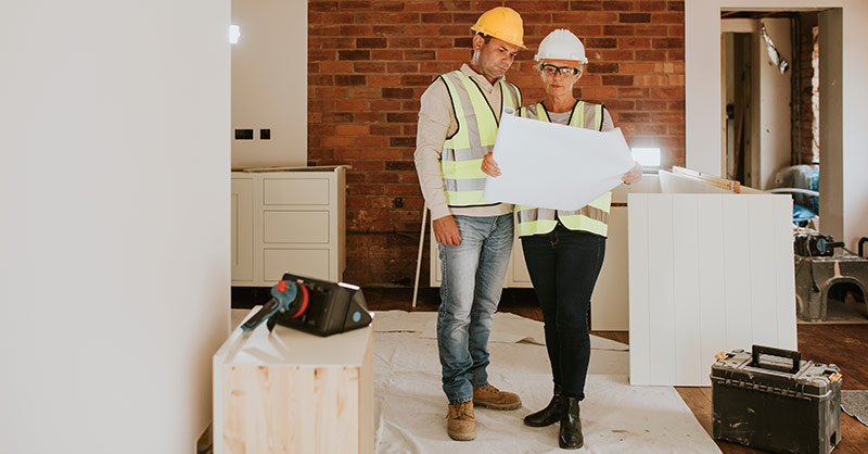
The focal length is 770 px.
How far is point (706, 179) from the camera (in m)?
3.470
